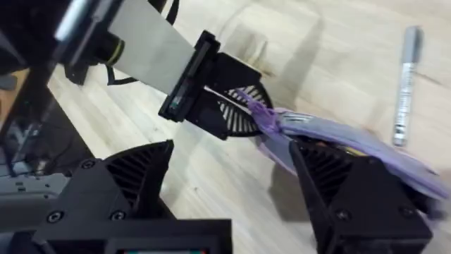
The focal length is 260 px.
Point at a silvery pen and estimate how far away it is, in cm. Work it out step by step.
Location: (404, 84)
Opposite edges: (398, 146), (415, 26)
Size in the image = √((415 - 398)² + (146 - 26)²) = 121 px
Real size ≈ 14.4 cm
Depth = focal length × real size / size in the image = 260 × 14.4 / 121 = 30.9 cm
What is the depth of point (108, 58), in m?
0.183
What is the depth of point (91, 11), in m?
0.156
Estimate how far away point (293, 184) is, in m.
0.358
